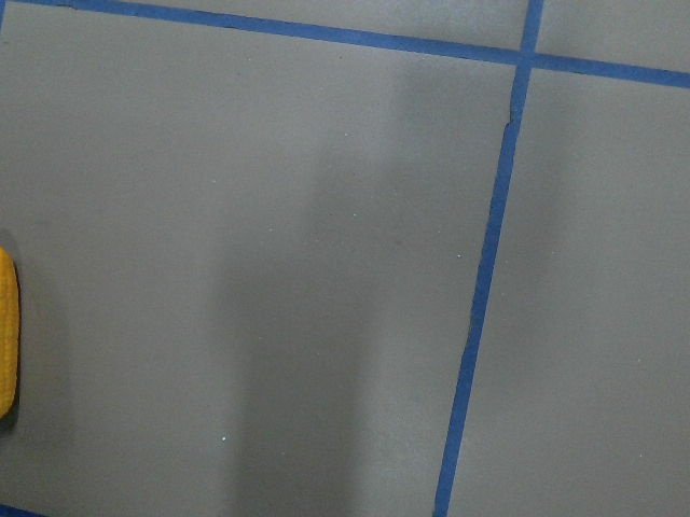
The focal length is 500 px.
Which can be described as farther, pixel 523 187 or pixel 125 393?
pixel 125 393

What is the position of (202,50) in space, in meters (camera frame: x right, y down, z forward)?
(-0.106, -0.152, 0.365)

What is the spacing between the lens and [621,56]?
333mm

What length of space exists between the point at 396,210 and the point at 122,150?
20.9 centimetres

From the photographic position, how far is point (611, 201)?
335mm

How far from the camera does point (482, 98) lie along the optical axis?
1.127 ft

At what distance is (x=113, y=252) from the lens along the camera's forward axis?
14.73 inches

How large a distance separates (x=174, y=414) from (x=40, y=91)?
0.873ft

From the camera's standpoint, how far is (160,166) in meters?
0.370

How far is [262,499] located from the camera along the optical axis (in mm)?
363

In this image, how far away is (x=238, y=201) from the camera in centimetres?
36.3

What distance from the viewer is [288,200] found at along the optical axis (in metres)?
0.359

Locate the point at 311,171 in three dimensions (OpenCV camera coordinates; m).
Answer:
(-0.025, -0.061, 0.357)

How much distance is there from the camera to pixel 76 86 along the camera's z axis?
0.377 meters

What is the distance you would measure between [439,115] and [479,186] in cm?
5.7

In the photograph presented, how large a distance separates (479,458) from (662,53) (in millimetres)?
301

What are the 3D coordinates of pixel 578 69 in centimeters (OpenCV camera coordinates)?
(15.7, -12.7, 33.6)

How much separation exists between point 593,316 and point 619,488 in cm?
11.8

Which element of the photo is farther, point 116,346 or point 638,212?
point 116,346

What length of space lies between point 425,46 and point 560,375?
0.245 m

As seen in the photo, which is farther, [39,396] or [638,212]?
[39,396]
